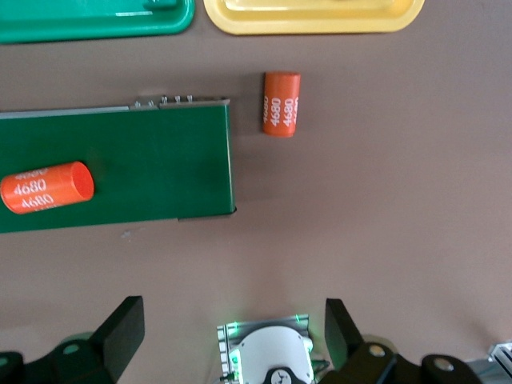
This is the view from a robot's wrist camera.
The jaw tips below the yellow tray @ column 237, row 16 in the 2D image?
Yes.
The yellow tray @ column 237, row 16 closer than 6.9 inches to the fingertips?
No.
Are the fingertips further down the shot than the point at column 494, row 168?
Yes.
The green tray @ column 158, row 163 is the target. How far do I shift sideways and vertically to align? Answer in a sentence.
It needs 4.4 inches left and 2.8 inches up.
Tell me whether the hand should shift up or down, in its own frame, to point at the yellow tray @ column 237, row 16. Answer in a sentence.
Go up.
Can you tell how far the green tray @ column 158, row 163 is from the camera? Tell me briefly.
Maybe 15.2 inches.
